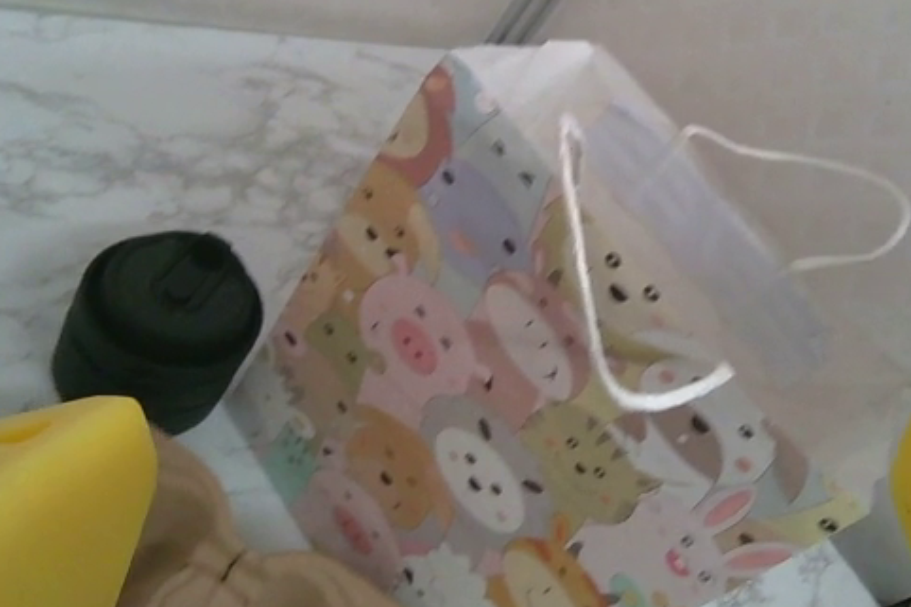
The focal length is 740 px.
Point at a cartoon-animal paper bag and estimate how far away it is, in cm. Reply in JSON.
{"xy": [437, 432], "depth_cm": 32.4}
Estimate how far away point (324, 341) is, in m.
0.354
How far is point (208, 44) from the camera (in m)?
0.623
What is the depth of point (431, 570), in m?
0.345
